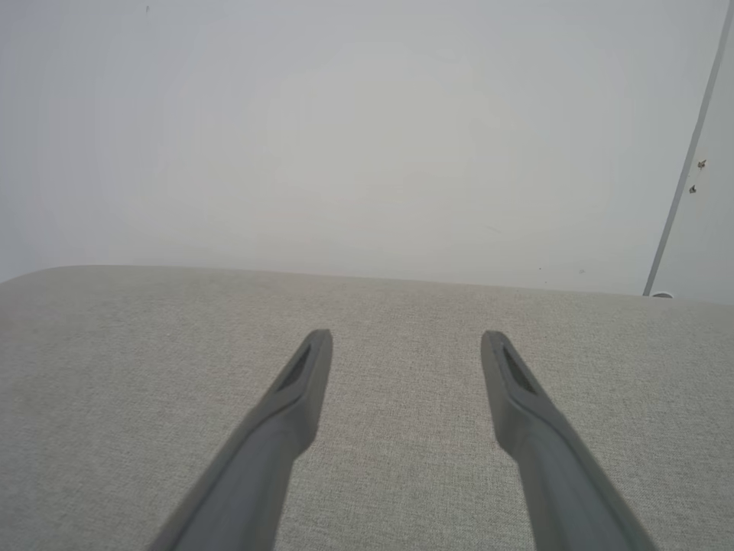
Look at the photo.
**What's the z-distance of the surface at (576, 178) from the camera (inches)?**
20.4 inches.

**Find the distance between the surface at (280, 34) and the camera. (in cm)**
52.9 centimeters.

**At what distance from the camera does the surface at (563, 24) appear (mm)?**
447 millimeters.

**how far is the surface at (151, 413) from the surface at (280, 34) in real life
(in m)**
0.494 meters.

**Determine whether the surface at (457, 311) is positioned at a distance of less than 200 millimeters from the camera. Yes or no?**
No.

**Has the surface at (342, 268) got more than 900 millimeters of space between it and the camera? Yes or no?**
No.

